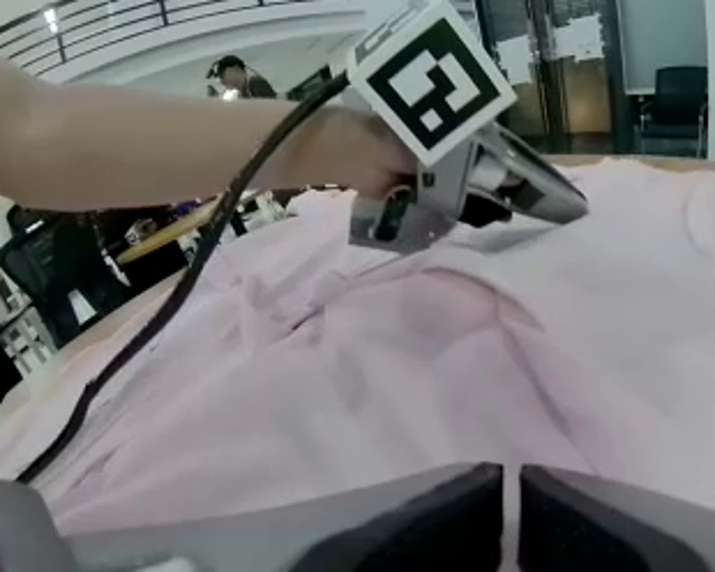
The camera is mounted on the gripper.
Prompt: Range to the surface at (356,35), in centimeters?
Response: 503.8 cm

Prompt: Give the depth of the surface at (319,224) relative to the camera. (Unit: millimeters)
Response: 480 mm

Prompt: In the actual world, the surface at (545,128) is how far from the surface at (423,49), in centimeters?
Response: 428.3 cm

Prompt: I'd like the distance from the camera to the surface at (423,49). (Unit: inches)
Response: 6.3 in

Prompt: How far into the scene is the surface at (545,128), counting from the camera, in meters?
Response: 3.472 m

